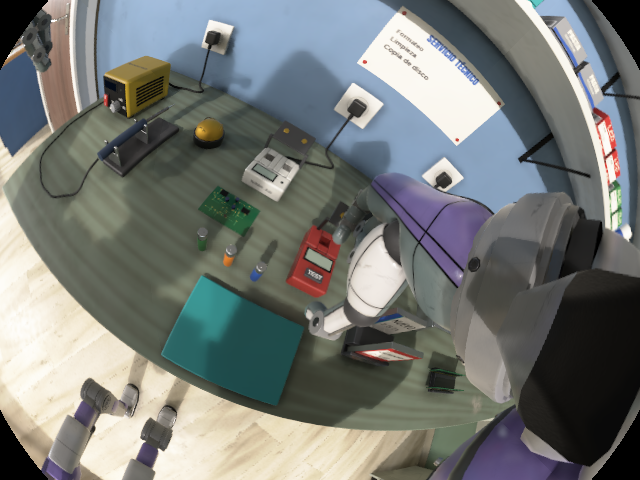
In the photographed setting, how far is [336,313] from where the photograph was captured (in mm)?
123

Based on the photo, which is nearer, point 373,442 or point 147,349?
point 147,349

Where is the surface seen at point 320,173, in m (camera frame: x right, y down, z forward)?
(0.001, -0.152, 0.485)

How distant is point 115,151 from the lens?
0.715 ft

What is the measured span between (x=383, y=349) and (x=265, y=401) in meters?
0.172

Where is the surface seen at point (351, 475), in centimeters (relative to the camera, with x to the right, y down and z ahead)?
(19.4, 145.2, 76.8)

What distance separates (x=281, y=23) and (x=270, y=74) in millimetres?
136

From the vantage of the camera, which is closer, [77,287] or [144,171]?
[77,287]

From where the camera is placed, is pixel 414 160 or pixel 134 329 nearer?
pixel 134 329

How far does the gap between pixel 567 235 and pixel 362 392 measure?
377 millimetres

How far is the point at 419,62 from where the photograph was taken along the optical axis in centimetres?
30.9

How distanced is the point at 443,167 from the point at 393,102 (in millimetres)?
204

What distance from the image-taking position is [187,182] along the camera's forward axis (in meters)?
0.317

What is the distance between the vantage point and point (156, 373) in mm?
667

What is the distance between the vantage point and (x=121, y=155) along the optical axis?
25.3cm

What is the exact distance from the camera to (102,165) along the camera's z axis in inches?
9.29

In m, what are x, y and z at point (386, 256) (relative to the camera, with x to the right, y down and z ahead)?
(0.027, 0.007, 0.086)

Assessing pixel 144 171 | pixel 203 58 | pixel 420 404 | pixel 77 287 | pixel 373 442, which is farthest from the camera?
pixel 373 442

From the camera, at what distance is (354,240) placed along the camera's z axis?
0.441 m

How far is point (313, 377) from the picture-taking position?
0.279 meters

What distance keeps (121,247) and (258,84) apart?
47.7 cm

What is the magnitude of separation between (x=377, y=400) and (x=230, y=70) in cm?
80.6

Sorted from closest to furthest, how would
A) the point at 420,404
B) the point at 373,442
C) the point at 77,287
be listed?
the point at 77,287 < the point at 420,404 < the point at 373,442
